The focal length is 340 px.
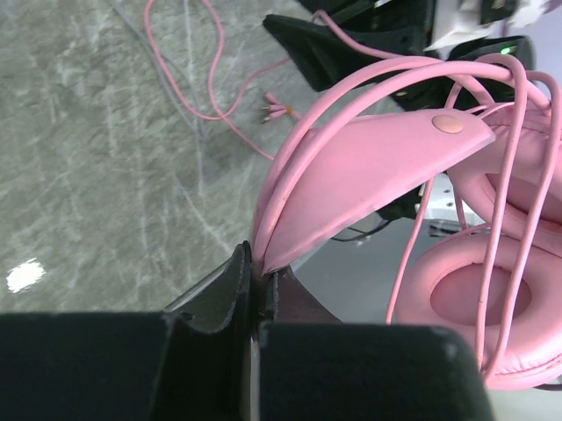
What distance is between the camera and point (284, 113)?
0.544 metres

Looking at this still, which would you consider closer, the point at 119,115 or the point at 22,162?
the point at 22,162

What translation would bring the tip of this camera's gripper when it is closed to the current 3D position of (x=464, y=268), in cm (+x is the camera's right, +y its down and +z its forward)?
(12.8, 2.0, 7.7)

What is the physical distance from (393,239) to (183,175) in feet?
1.751

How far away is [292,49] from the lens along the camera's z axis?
0.296 metres

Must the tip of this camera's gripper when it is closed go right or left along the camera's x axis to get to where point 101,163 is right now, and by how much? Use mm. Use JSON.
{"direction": "left", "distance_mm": 192}

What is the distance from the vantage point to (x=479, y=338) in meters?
0.178

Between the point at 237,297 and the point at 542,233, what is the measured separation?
192 mm

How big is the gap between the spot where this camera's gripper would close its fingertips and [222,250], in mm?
355

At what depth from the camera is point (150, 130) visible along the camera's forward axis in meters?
0.410

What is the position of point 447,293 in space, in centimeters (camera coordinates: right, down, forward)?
(10.9, 5.2, 22.2)

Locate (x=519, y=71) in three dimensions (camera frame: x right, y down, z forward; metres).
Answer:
(0.098, -0.058, 0.139)

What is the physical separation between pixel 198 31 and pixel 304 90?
197 mm

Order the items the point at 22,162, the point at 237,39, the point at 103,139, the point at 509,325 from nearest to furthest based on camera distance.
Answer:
1. the point at 509,325
2. the point at 22,162
3. the point at 103,139
4. the point at 237,39

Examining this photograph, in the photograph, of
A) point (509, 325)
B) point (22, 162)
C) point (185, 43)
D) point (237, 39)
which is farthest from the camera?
point (237, 39)

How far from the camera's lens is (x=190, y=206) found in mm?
454

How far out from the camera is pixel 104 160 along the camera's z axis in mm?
381

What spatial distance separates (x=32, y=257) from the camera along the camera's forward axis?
0.346m

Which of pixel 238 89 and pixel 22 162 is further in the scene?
pixel 238 89

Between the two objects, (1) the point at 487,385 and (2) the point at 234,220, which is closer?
(1) the point at 487,385

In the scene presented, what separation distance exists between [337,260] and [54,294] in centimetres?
46.6

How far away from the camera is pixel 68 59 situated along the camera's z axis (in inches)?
13.71

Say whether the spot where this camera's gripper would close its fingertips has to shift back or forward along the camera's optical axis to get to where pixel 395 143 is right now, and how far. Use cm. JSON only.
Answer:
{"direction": "back", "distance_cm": 2.1}

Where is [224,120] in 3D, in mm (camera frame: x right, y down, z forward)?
(-77, -127, 474)

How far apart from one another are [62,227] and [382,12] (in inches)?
14.83

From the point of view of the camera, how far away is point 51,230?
13.96 inches

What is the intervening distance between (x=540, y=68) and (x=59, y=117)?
2.453ft
